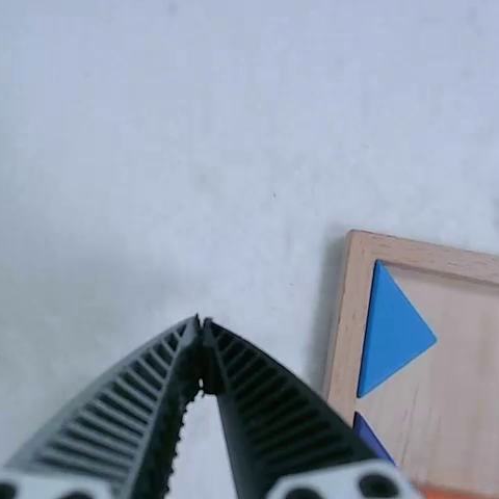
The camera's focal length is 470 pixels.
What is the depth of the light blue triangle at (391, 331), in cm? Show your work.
Physical size ≈ 2.3 cm
Endpoints: (366, 328), (436, 338)
Size in the image = √((436 - 366)² + (338 - 328)²) = 71 px
Depth = focal length · physical size / size in the image = 470 · 2.3 / 71 = 15.2 cm
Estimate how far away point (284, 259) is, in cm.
16.1
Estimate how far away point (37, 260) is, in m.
0.161
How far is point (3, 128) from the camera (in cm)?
16.6
